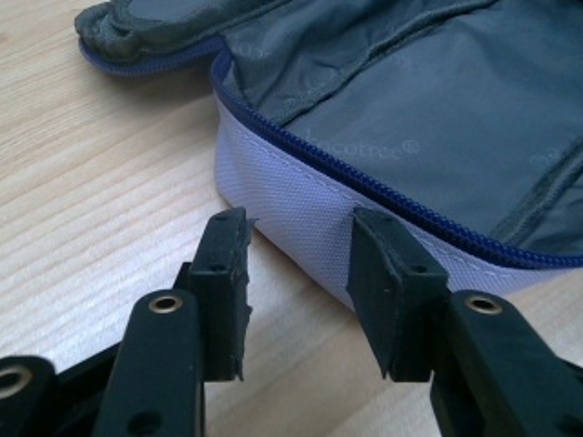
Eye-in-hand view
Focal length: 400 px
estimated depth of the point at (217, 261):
8 cm
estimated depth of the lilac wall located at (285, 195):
10 cm
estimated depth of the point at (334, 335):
12 cm
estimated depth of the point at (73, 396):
6 cm
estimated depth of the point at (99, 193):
15 cm
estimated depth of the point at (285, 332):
12 cm
